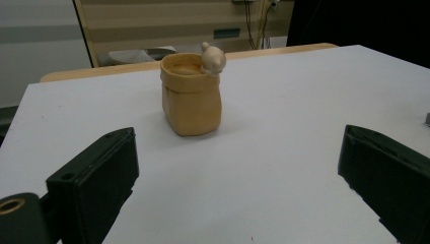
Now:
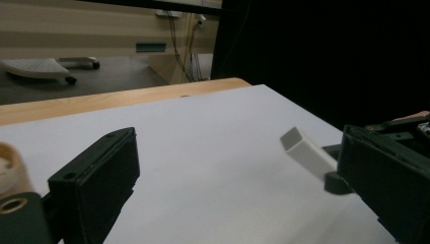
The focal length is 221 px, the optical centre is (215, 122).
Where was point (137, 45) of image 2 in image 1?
[215, 31]
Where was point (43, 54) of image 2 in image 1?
[142, 44]
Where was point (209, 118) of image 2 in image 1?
[313, 68]
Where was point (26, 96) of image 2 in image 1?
hidden
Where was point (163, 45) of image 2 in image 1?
[238, 30]
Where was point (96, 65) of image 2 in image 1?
hidden
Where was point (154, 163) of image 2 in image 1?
[277, 93]
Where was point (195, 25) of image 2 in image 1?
[268, 8]
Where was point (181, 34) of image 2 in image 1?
[254, 17]
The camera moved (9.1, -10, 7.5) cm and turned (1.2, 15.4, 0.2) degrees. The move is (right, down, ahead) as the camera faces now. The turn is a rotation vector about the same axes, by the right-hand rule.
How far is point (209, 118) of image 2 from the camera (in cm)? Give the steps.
Match in image 1: (313, 68)
Lens distortion: small
With the camera's turn undone = (313, 68) rotated by (-1.2, -15.4, -0.2) degrees = (248, 77)
Shift in y = 77 - 118 = -41 px
Pixels from centre = 77 - 122 = -45 px
Depth = (focal length × move down - pixels from centre × move ahead) / shift = (221 × (-10) - (-45) × 7.5) / (-41) = (-2210 - (-337.5)) / (-41) = -1872.5 / (-41) = 45.7 cm
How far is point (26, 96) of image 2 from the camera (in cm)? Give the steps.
Match in image 1: hidden, so can't triangulate
Estimated depth ≈ 136.4 cm
